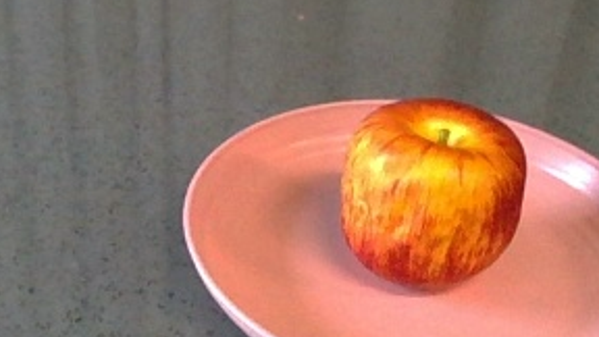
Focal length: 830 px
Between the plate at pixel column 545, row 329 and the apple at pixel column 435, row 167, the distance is 77 millimetres.
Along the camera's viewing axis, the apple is 293 millimetres out.
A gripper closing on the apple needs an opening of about 65 millimetres.
